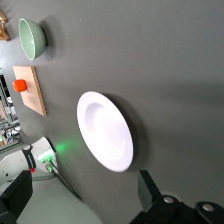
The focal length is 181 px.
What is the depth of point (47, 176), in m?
1.065
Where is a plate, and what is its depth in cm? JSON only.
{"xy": [104, 130], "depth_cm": 50.1}
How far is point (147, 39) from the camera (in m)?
0.312
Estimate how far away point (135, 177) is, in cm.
47.3
